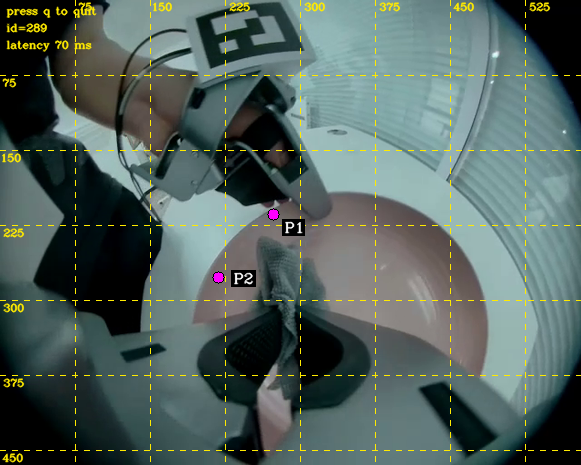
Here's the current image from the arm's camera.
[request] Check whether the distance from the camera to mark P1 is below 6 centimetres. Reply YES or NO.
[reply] NO.
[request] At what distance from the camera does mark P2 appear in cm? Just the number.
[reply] 11.9
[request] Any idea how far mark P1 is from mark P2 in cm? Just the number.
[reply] 8.4
